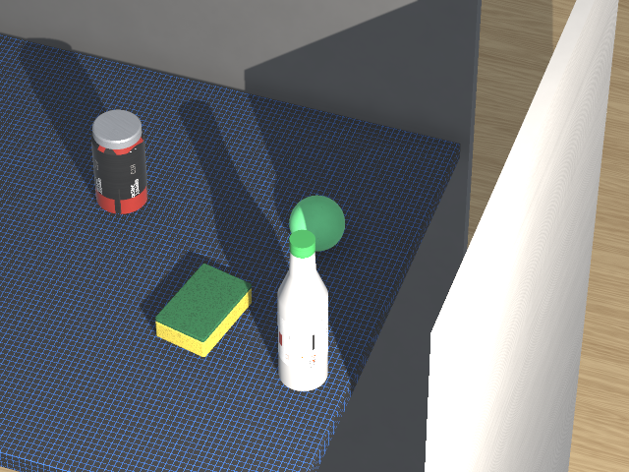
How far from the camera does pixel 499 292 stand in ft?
9.315

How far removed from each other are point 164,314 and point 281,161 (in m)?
0.340

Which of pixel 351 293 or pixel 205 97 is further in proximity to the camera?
pixel 205 97

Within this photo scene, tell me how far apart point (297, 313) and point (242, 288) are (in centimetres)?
18.7

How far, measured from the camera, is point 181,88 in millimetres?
3491

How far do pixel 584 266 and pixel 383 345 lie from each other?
1.388 feet

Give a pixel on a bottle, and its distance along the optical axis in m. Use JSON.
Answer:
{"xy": [303, 319], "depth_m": 3.011}

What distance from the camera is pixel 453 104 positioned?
133.15 inches

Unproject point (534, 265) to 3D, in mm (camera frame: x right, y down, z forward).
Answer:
(260, 35, 3029)

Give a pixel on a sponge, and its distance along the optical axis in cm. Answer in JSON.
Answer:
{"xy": [203, 310], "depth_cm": 315.1}

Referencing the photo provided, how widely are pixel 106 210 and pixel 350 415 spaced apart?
2.399ft

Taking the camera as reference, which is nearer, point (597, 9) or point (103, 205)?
point (597, 9)

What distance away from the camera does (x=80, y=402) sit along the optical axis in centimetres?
308.9

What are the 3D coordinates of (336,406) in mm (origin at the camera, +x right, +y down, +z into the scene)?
(27, 205, 3084)

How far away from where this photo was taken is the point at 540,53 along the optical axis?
4786mm

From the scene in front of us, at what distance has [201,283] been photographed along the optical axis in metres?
3.183

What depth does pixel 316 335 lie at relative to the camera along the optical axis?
9.971ft

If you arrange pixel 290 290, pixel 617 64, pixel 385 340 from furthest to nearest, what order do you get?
1. pixel 617 64
2. pixel 385 340
3. pixel 290 290

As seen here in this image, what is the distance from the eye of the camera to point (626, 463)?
408.4 centimetres
